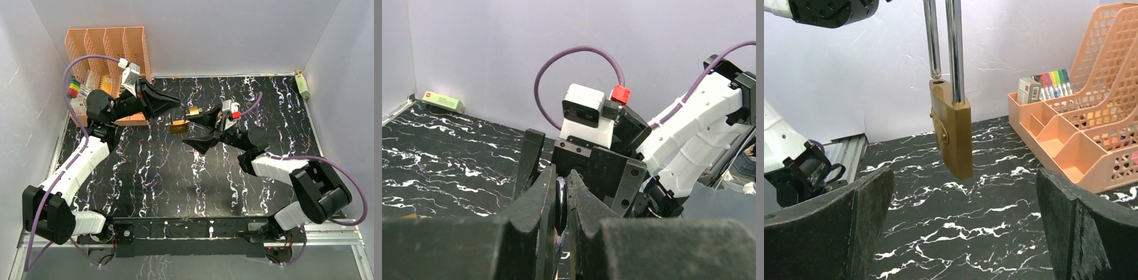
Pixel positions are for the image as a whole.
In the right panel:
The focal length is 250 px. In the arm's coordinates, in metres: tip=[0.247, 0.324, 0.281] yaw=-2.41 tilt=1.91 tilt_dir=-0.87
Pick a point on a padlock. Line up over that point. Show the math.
Padlock: pixel (953, 131)
Going straight down, the gripper lands at: (963, 172)
Offset right in the picture ~ -0.001 m
Offset up in the picture ~ -0.001 m
Picture right, in the arm's axes = (cos(yaw), sin(yaw)) = (cos(-2.41), sin(-2.41)) = (-0.744, -0.668)
Picture up, in the arm's axes = (-sin(yaw), cos(yaw)) = (0.668, -0.744)
Move = offset right * picture right + offset up * picture up = -0.001 * (-0.744, -0.668) + (-0.001) * (0.668, -0.744) = (0.000, 0.001) m
Target = tip + move = (0.247, 0.324) + (0.000, 0.001) = (0.247, 0.325) m
Distance to move = sqrt(0.000**2 + 0.001**2) = 0.001 m
Lined up to begin with (within 0.02 m)? 0.001 < 0.02, so yes
